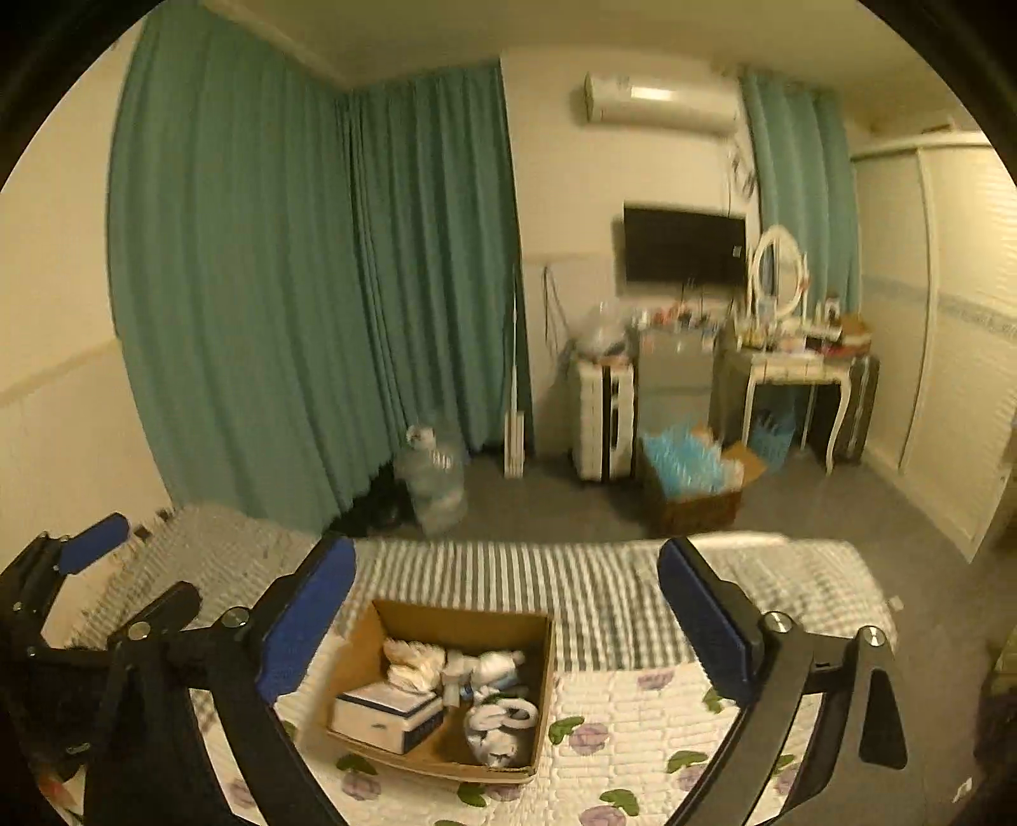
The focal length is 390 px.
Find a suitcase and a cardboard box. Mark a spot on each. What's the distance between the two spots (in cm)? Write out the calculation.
Suitcase: pixel (602, 388), depth: about 173.0 cm
Cardboard box: pixel (475, 632), depth: about 41.7 cm
Difference in the image plane: about 62.3 cm
Depth difference = 173.0 - 41.7 = 131.3 cm
Total distance = sqrt(difference in the image plane^2 + depth difference^2) = sqrt(62.3^2 + 131.3^2) = 145.3 cm
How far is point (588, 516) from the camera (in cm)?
176.1
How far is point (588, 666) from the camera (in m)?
0.424
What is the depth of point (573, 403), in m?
1.931
